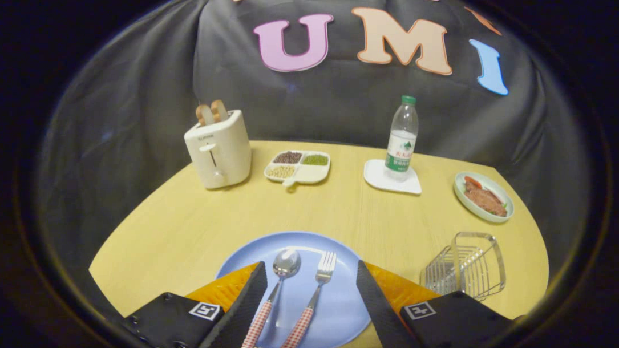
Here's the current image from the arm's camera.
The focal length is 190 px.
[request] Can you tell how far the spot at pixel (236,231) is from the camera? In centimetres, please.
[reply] 31.4 centimetres.
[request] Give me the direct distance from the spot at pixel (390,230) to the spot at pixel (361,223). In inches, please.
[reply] 2.2 inches.
